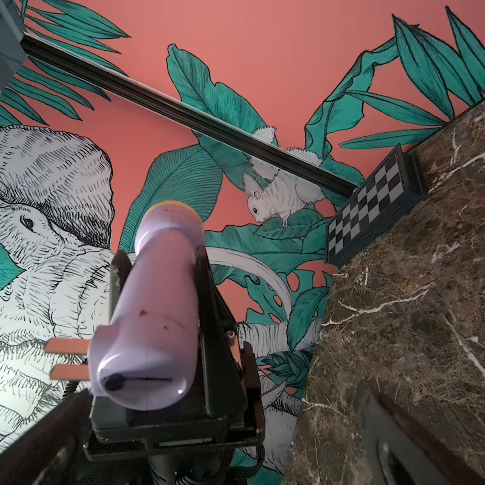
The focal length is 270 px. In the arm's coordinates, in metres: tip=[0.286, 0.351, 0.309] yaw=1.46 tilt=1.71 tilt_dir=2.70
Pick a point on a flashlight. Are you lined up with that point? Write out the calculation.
Flashlight: at (158, 302)
Spot straight below the gripper: (225, 404)
Offset right in the picture: about 0.016 m (measured in the arm's xy plane; from this camera angle, the point appears left of the landing spot)
Offset up in the picture: about 0.016 m
Picture right, in the arm's axes = (cos(yaw), sin(yaw)) = (cos(1.46), sin(1.46)) = (0.111, 0.994)
Picture up, in the arm's axes = (-sin(yaw), cos(yaw)) = (-0.994, 0.111)
Move = offset right * picture right + offset up * picture up = 0.016 * (0.111, 0.994) + 0.016 * (-0.994, 0.111) = (-0.014, 0.018) m
New position = tip + move = (0.286, 0.351) + (-0.014, 0.018) = (0.272, 0.369) m
Distance to move = sqrt((-0.014)^2 + 0.018^2) = 0.023 m
Lined up (within 0.02 m)? 0.023 >= 0.02, so no
